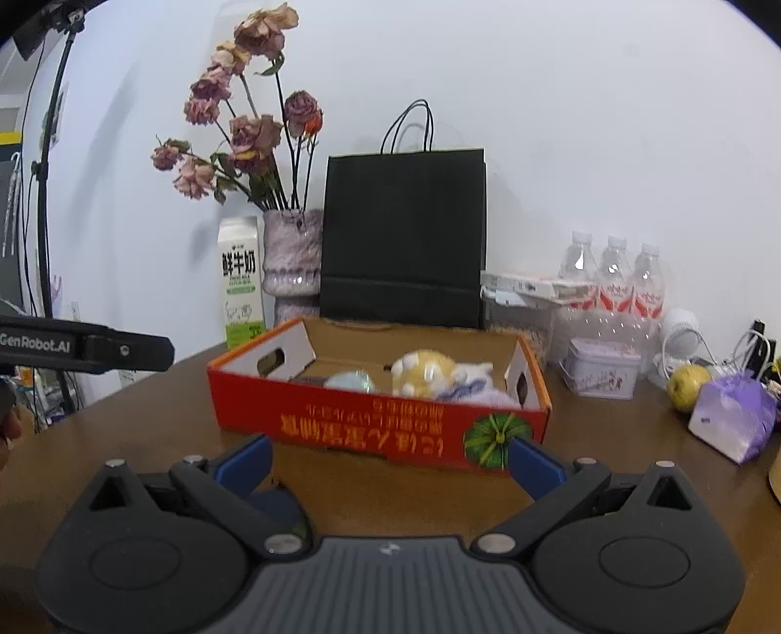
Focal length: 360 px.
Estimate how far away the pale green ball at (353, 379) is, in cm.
34.4
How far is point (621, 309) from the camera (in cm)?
48.8
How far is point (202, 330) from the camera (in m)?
0.86
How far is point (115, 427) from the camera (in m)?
0.34
